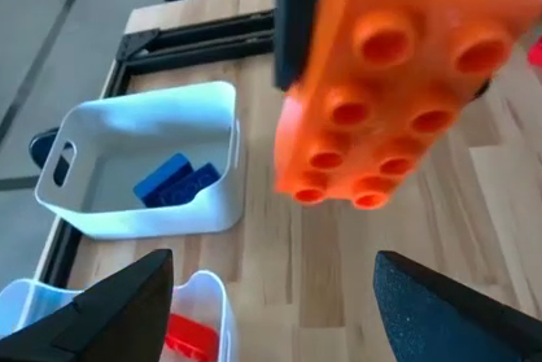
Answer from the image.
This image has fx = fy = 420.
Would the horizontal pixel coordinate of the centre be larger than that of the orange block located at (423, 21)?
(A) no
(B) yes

A

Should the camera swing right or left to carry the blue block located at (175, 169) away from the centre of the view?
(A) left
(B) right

B

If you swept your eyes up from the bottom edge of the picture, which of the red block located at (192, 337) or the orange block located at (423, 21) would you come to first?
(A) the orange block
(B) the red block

B

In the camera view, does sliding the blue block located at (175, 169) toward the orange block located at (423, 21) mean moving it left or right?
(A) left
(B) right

B

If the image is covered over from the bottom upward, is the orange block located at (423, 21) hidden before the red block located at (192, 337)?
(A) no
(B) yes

A

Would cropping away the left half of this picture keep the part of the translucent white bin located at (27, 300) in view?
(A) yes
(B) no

B

